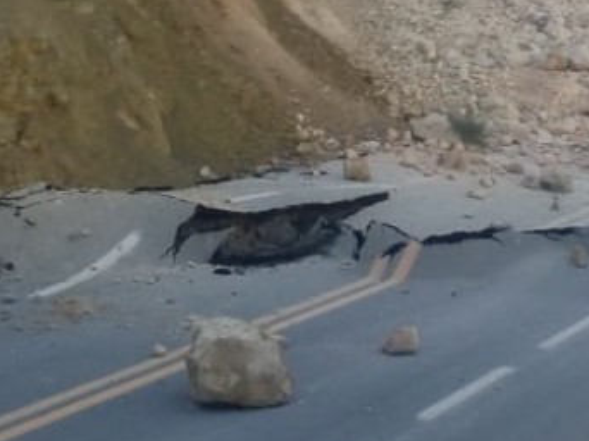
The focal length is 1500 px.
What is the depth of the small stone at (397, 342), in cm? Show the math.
Opposite edges: (380, 346), (420, 346)
Real size ≈ 21.9 cm
Size in pixels = 420 - 380 = 40 px
Distance from the camera = focal length · real size / size in pixels = 1500 · 21.9 / 40 = 821.2 cm
